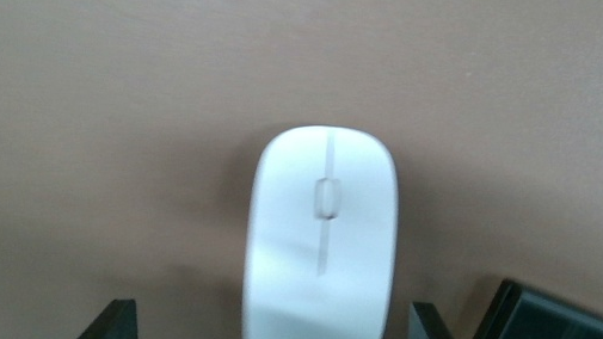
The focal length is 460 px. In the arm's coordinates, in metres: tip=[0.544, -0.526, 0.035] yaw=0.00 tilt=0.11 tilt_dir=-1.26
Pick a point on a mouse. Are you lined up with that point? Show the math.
Mouse: at (320, 250)
Where the gripper would land: (275, 281)
Gap right in the picture ≈ 0.018 m
Gap up in the picture ≈ 0.013 m
Picture right, in the arm's axes = (cos(yaw), sin(yaw)) = (cos(0.00), sin(0.00)) = (1.000, 0.000)
Picture up, in the arm's axes = (-sin(yaw), cos(yaw)) = (0.000, 1.000)
Move = gap right × picture right + gap up × picture up = 0.018 × (1.000, 0.000) + 0.013 × (0.000, 1.000) = (0.018, 0.013) m
Target = tip + move = (0.544, -0.526) + (0.018, 0.013) = (0.562, -0.513) m
Distance to move = √(0.018² + 0.013²) = 0.022 m
Lined up (within 0.02 m)? 0.022 ≥ 0.02, so no
